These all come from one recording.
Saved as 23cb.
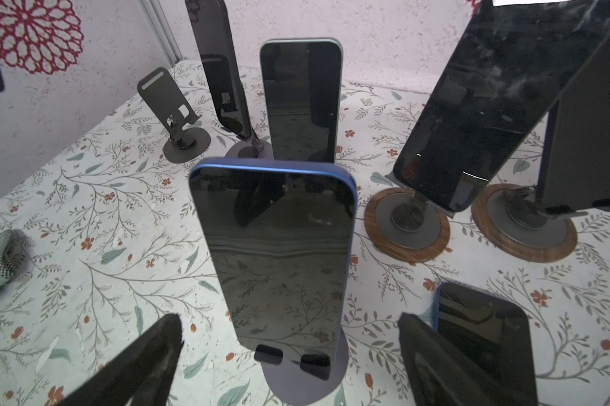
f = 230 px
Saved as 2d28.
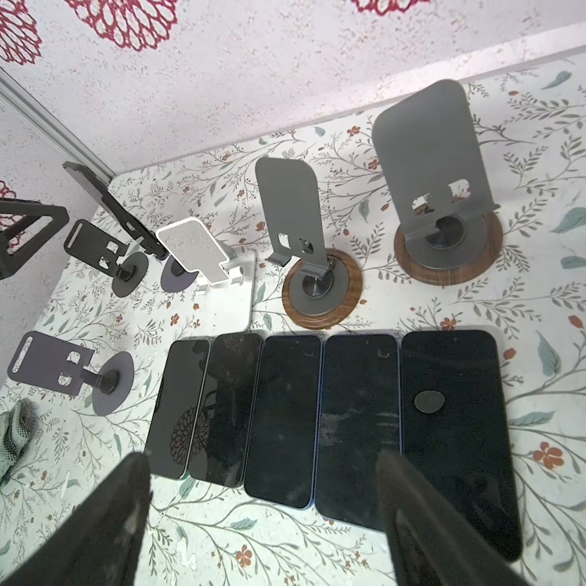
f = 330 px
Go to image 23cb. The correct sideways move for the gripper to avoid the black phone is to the left.
